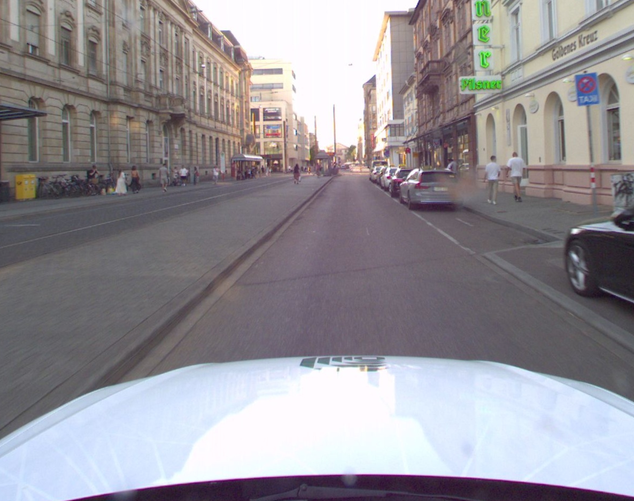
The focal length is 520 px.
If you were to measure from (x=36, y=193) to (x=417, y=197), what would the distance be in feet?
69.0

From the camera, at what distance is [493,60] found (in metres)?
22.2

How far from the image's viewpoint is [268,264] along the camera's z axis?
8353mm

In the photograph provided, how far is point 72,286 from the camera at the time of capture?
20.9 ft

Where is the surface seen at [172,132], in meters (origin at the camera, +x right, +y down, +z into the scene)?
(-13.25, -10.83, 47.12)

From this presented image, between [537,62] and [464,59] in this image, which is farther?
[464,59]

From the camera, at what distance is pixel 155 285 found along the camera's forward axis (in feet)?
20.8

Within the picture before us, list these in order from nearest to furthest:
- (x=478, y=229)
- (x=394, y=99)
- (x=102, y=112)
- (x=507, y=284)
(x=507, y=284)
(x=478, y=229)
(x=102, y=112)
(x=394, y=99)

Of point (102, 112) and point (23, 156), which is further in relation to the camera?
point (102, 112)

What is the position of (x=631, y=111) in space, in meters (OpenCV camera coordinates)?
(8.06, -3.50, 12.56)

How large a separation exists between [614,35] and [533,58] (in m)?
6.01

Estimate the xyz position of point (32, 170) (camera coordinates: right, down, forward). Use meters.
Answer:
(-14.96, -4.28, 27.61)

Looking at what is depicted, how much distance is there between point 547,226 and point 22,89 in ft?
86.8

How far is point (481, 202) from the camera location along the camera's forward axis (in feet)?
64.6

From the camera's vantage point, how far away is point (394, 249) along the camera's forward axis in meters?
9.71

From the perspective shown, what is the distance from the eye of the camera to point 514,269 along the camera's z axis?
749cm

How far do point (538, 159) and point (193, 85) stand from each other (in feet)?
143

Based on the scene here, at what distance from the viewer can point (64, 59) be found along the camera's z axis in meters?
31.1

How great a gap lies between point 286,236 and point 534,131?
1257cm

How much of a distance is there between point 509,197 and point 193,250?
604 inches

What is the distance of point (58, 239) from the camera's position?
11.6 meters

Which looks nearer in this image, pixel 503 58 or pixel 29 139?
pixel 503 58

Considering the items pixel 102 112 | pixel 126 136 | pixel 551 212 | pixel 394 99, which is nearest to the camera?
pixel 551 212
